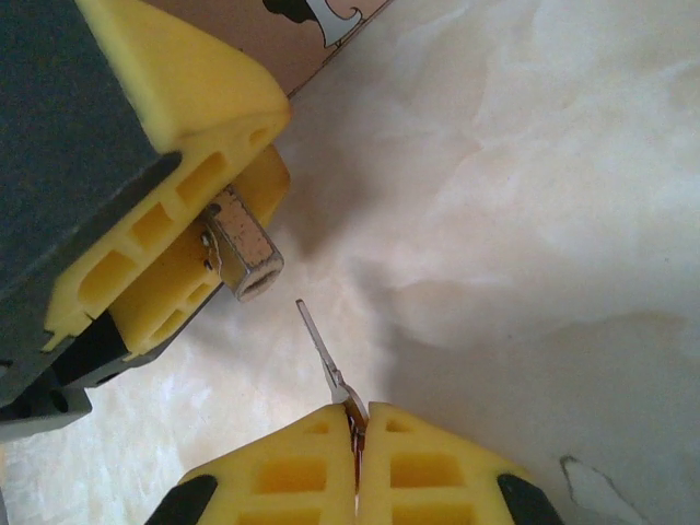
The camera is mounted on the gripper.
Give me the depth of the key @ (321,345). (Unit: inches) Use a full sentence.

The key @ (321,345) sits 4.5in from the camera.

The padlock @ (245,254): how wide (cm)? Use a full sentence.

From the image, the width of the padlock @ (245,254) is estimated at 1.1cm.

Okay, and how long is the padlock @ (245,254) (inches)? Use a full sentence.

The object referred to as the padlock @ (245,254) is roughly 0.9in long.

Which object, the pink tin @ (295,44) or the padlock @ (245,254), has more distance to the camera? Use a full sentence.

Looking at the pink tin @ (295,44) and the padlock @ (245,254), the one further back is the pink tin.

